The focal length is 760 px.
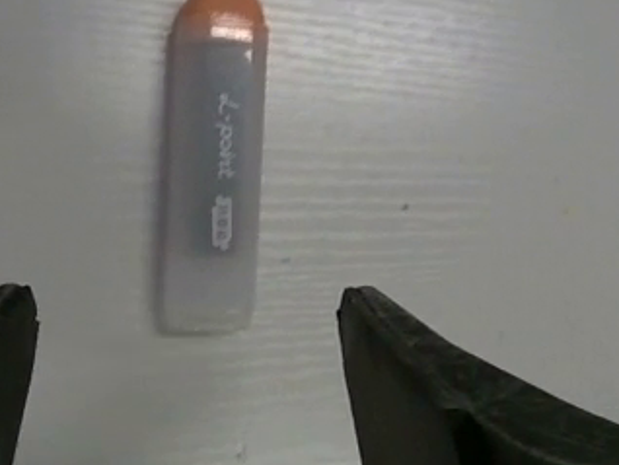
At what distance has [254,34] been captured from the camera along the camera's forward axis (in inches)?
7.51

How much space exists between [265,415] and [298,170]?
66 mm

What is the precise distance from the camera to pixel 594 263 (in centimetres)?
23.9

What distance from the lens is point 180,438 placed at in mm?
194

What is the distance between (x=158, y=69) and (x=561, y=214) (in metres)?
0.126

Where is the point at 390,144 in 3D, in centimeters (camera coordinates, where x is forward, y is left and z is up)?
(21.4, -2.2, 2.4)

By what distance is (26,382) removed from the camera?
5.58 inches

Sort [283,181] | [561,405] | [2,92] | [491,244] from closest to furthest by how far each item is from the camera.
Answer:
1. [561,405]
2. [2,92]
3. [283,181]
4. [491,244]

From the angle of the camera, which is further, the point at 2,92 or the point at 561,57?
the point at 561,57

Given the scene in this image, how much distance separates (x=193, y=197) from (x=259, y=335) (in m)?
0.041

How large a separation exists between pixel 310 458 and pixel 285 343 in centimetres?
3.2

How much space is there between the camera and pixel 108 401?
187mm

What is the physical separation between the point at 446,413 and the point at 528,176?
15.5cm

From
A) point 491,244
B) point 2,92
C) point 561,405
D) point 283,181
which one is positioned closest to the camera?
point 561,405

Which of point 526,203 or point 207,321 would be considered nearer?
point 207,321

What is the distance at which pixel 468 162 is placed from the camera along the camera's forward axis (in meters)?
0.223

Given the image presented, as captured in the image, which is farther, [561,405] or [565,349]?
[565,349]

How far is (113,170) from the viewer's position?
0.187 metres

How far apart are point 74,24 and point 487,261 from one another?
0.431ft

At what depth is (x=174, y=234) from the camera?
0.191 metres

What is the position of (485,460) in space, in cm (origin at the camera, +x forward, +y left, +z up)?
(7.5, -1.7, -2.2)

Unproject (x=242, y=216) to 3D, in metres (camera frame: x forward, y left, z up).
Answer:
(0.194, 0.017, 0.004)

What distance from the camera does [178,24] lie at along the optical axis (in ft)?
0.620
